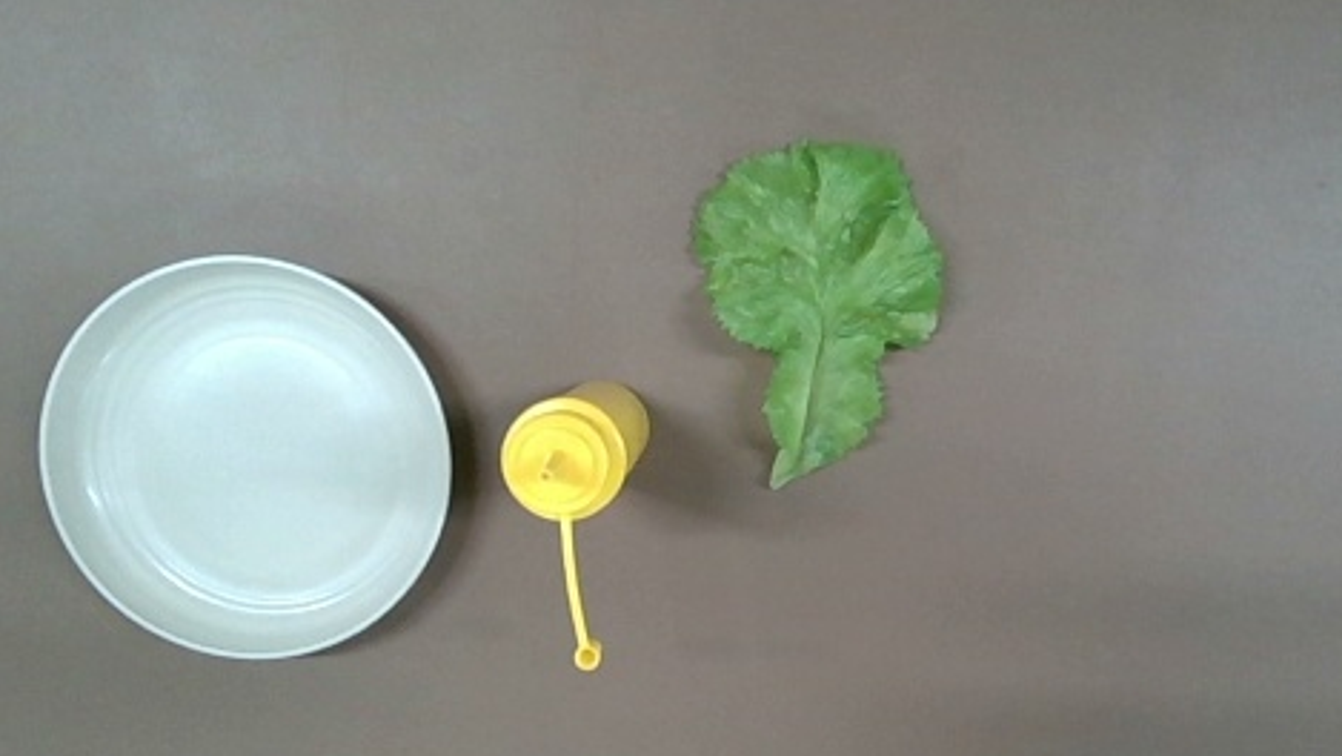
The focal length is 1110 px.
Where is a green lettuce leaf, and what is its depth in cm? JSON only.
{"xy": [819, 262], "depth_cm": 53.8}
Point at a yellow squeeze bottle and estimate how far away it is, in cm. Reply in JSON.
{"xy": [573, 448], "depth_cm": 40.9}
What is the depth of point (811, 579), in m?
0.571
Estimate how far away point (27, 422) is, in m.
0.552
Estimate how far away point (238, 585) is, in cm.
55.5
